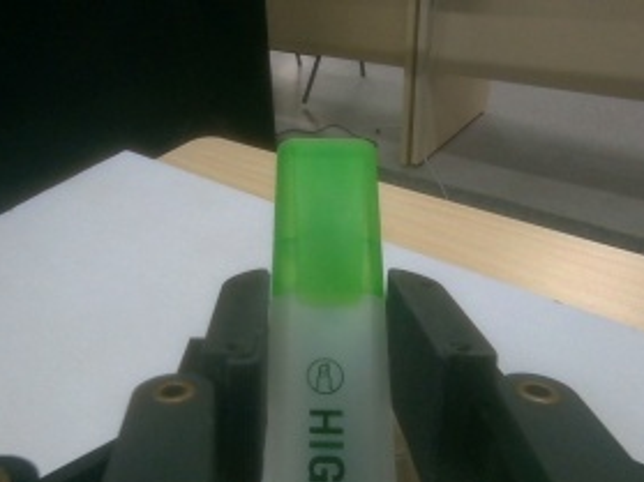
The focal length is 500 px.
Measure the width of the bright green cap from the image. (Unit: centimetres) Number only. 1.9
At what distance from the camera does the green highlighter appear in centimetres? Number only. 7.5
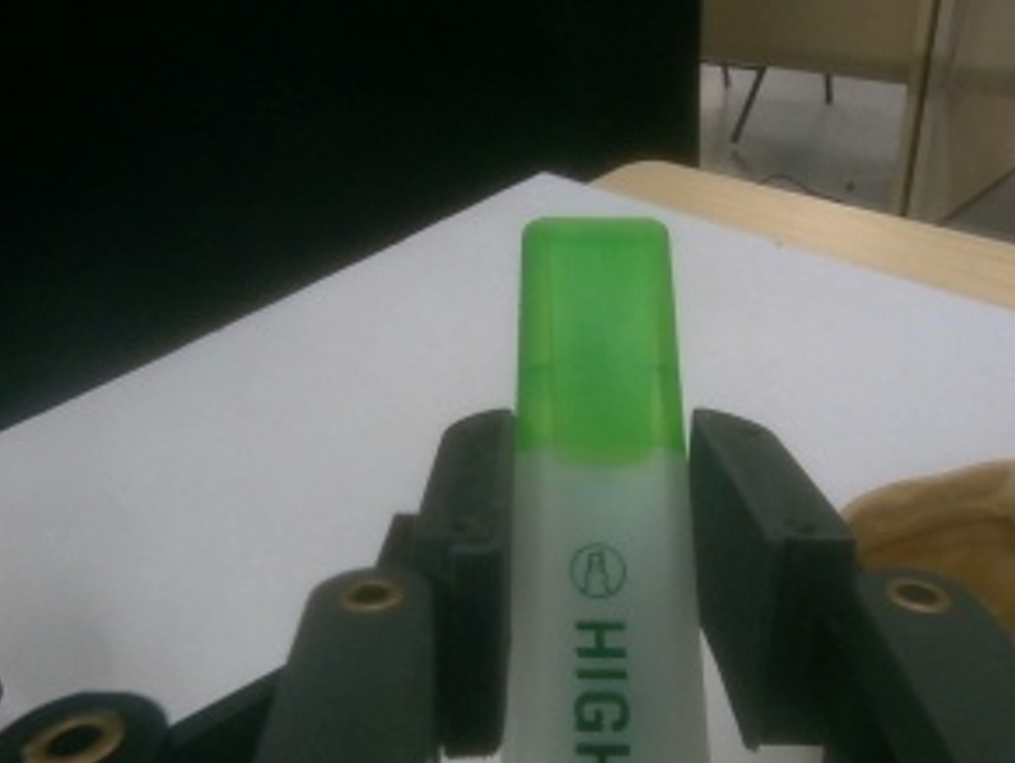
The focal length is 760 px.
At what distance from the camera does the bright green cap appear in centimetres? Number only. 9.0
